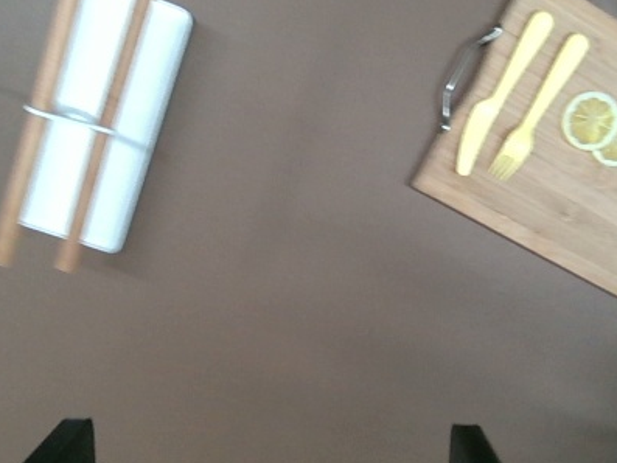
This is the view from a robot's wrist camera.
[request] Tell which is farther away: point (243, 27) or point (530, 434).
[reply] Point (530, 434)
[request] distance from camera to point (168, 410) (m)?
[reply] Approximately 0.627 m
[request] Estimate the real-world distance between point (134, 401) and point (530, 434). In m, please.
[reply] Approximately 0.440 m
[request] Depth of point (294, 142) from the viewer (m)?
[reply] Approximately 0.593 m
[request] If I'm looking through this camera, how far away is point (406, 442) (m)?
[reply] Approximately 0.666 m
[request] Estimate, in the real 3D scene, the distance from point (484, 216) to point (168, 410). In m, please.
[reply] Approximately 0.383 m
